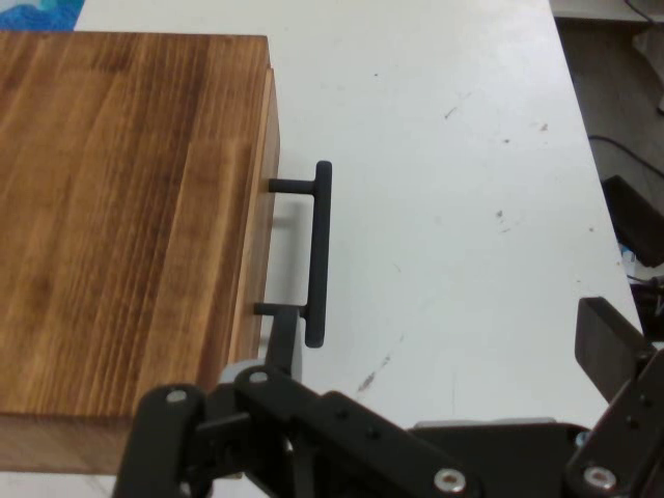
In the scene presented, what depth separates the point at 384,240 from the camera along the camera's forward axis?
0.60 meters

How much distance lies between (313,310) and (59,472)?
0.22 m

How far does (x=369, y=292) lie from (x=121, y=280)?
0.23 m

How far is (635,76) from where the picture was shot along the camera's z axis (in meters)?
1.59

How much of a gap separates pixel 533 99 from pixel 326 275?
360 millimetres

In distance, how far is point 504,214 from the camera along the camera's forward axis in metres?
0.61

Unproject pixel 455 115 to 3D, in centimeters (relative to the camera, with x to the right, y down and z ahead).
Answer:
(13.5, -14.6, 69.1)

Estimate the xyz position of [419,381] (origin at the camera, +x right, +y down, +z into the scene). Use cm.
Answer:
(7.1, 11.0, 51.6)

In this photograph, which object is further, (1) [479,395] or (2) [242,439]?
(1) [479,395]

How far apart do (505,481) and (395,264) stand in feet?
1.57

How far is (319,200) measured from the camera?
1.768ft

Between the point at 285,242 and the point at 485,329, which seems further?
the point at 285,242

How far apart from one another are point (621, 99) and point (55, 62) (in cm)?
139.0

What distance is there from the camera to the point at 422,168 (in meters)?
0.65

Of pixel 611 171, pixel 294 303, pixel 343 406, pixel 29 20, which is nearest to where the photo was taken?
pixel 343 406

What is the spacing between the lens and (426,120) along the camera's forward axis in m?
0.69

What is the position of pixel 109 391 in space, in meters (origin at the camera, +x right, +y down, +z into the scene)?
(-0.130, 0.084, 0.368)

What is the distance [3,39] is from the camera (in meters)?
0.54

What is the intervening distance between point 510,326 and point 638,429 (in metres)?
0.45

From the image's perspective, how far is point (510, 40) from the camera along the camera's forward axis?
766 mm

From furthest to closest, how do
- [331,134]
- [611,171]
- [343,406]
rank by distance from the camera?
[611,171], [331,134], [343,406]

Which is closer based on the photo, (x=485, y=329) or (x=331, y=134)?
(x=485, y=329)

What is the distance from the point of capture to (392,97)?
0.71 m
